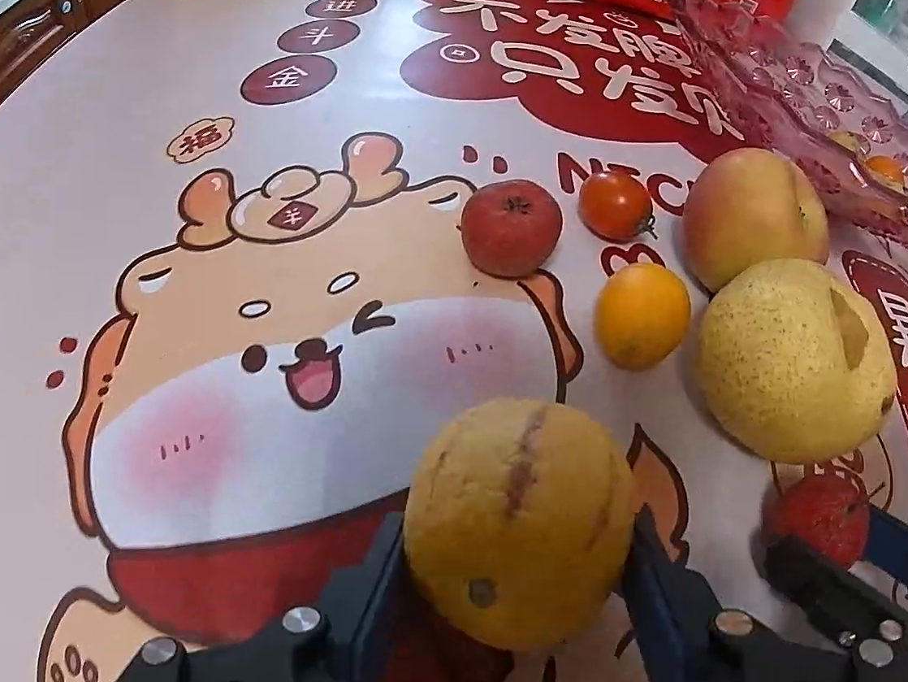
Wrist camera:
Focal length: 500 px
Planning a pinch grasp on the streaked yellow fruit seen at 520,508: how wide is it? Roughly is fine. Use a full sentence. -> For the streaked yellow fruit seen at 520,508, the width is 4 centimetres.
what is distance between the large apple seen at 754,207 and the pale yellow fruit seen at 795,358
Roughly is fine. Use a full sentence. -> From the large apple seen at 754,207 to the pale yellow fruit seen at 795,358 it is 7 centimetres.
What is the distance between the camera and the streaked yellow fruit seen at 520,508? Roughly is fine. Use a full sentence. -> Relative to the camera, the streaked yellow fruit seen at 520,508 sits at a depth of 8 centimetres.
